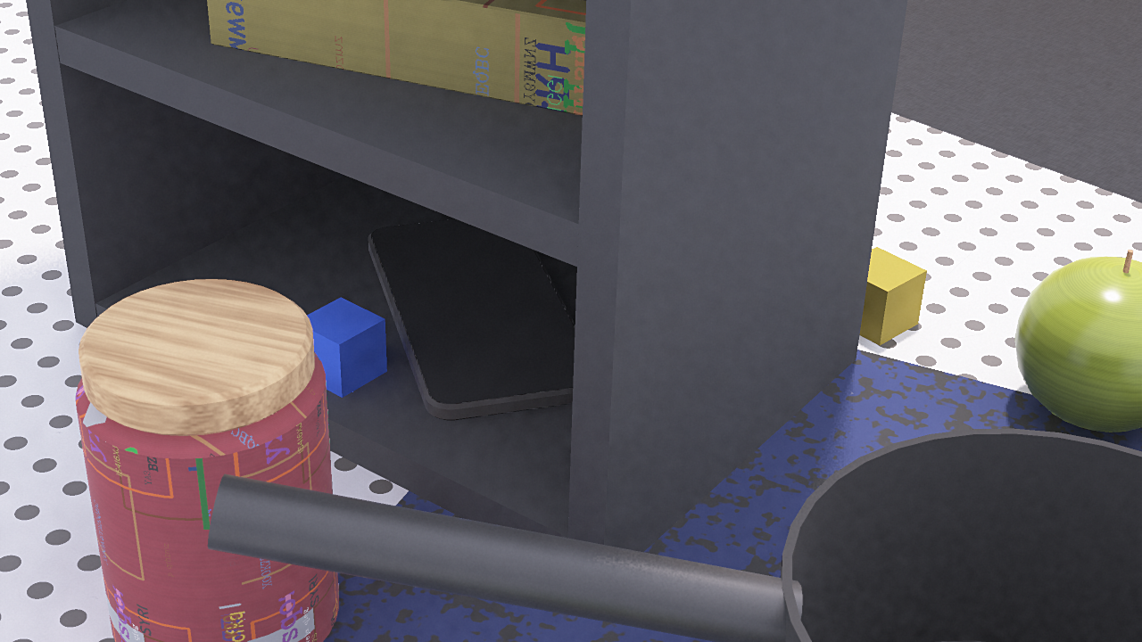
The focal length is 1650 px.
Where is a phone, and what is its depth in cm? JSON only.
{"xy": [475, 319], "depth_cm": 73.8}
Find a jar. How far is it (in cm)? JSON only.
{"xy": [171, 446], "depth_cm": 51.6}
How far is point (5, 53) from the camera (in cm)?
103.6
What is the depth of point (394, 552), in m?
0.470
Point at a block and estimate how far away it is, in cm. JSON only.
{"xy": [349, 345], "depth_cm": 68.9}
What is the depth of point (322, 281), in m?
0.779
